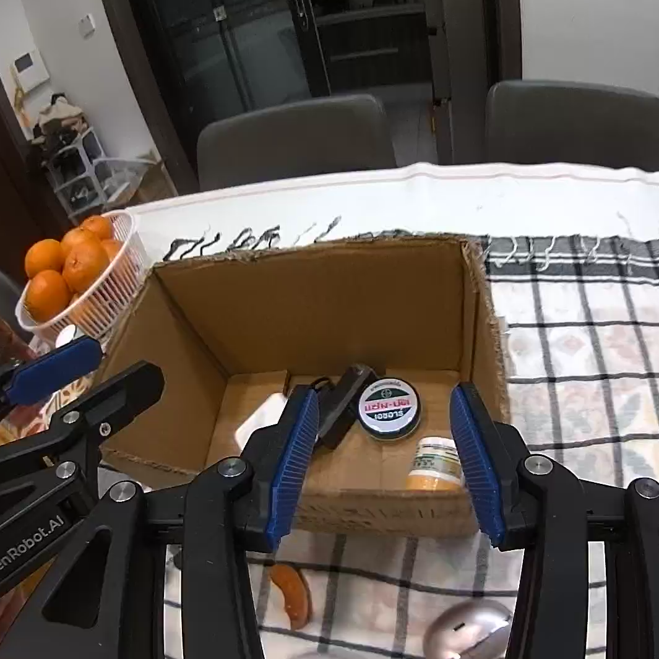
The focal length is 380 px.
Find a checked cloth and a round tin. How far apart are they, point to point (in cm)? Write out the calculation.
Checked cloth: pixel (655, 365), depth ≈ 28.5 cm
Round tin: pixel (390, 408), depth ≈ 27.5 cm
Difference across the image ≈ 24.9 cm
Depth difference = 28.5 - 27.5 = 1.0 cm
Total distance = sqrt(difference across the image^2 + depth difference^2) = sqrt(24.9^2 + 1.0^2) = 24.9 cm
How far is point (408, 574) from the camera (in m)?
0.21
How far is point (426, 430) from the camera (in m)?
0.28
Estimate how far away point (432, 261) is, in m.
0.23
